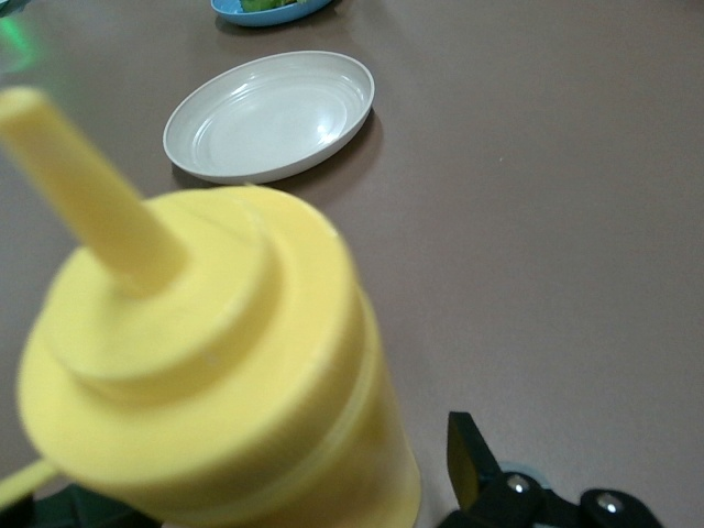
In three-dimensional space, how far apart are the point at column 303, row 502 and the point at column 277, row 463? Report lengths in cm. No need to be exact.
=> roughly 2 centimeters
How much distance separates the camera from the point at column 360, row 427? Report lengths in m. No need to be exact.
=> Approximately 0.08 meters.
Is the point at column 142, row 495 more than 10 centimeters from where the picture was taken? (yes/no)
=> No.
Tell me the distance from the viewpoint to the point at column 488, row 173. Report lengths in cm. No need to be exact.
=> Its depth is about 31 centimeters.
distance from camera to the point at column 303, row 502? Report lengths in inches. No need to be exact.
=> Estimated at 3 inches.
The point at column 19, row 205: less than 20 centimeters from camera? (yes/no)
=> No.
